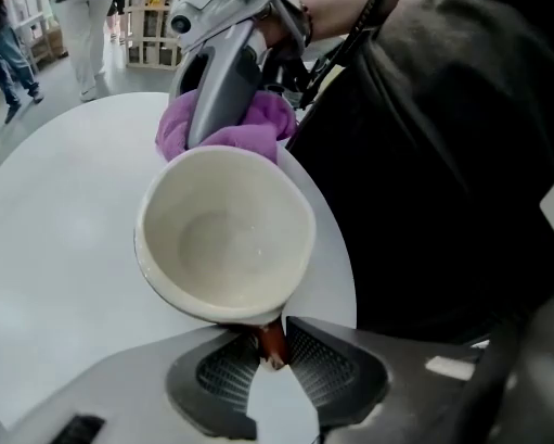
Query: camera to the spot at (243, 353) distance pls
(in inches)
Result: Around 3.1 inches
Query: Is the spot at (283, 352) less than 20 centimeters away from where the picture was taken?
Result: Yep
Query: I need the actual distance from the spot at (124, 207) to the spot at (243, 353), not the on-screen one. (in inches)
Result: Around 5.6 inches
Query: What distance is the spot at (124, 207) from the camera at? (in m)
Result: Around 0.104 meters
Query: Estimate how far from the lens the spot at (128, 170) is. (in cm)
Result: Around 11.5 centimeters
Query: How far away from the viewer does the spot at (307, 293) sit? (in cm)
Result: Around 15.3 centimeters
